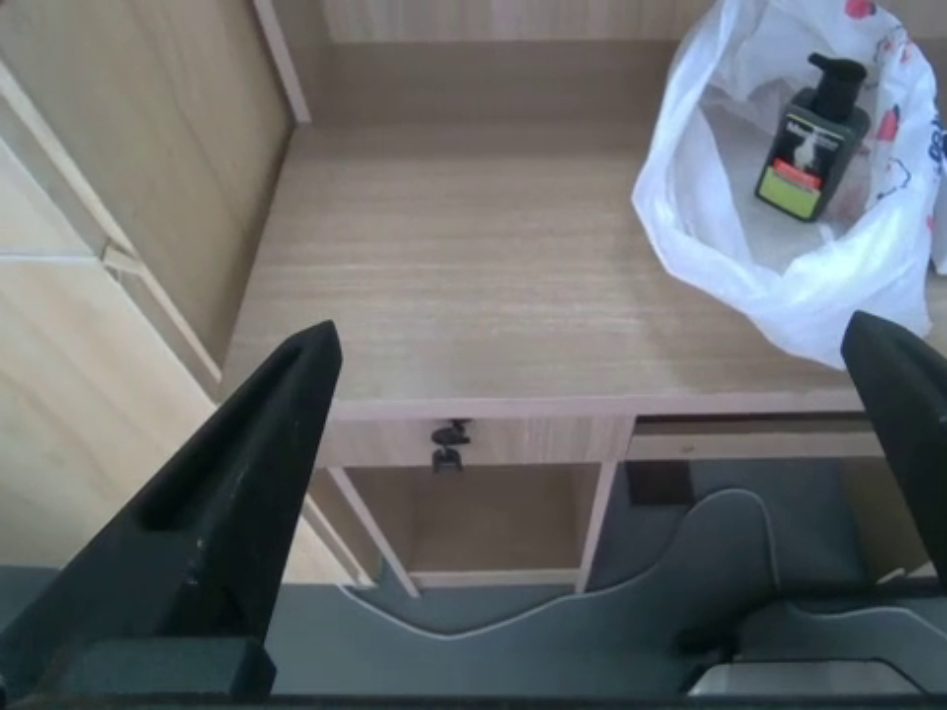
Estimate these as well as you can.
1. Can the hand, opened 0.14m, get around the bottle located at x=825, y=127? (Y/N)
Y
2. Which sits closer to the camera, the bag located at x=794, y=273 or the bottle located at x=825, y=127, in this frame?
the bag
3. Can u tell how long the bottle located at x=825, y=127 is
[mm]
133mm
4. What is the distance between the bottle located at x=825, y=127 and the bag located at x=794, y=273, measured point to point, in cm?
16.3cm
